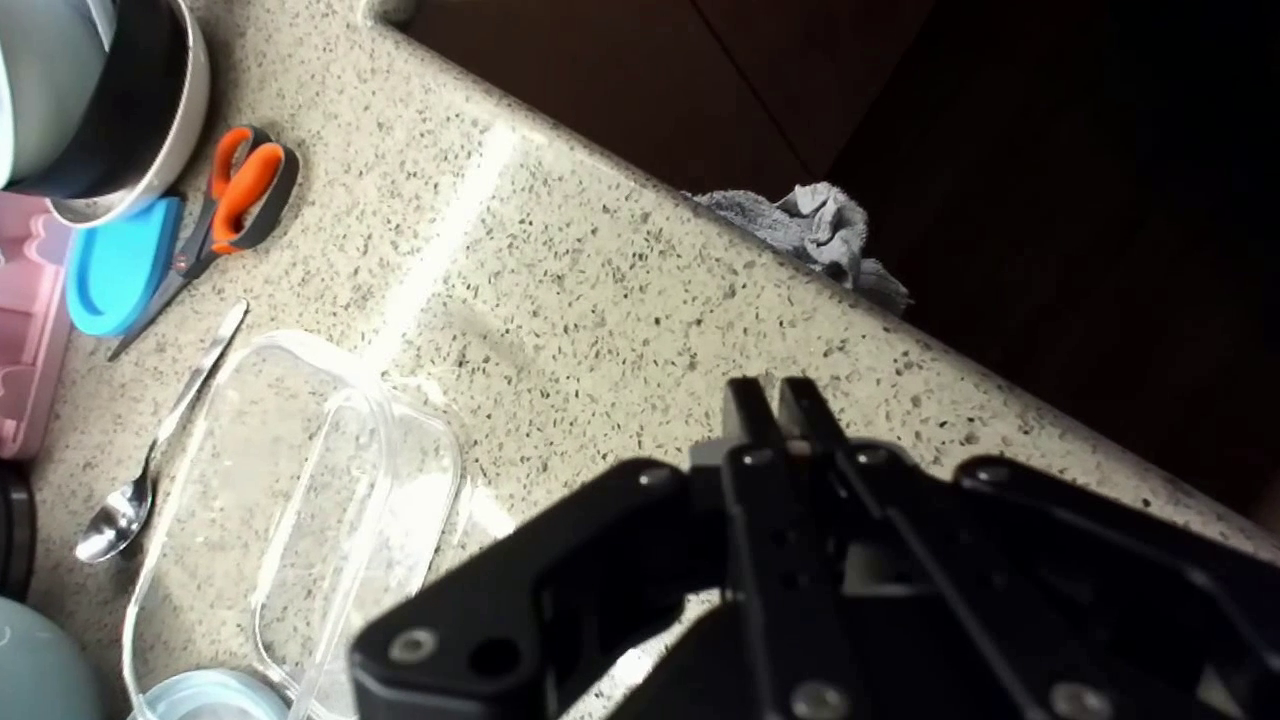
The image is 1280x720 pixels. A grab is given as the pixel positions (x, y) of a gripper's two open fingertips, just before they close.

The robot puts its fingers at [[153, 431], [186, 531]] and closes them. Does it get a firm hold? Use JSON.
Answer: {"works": false, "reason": "misses"}

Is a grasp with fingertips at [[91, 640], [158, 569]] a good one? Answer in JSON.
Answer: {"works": false, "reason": "misses"}

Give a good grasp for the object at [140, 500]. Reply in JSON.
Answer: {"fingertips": [[111, 479], [141, 571]]}

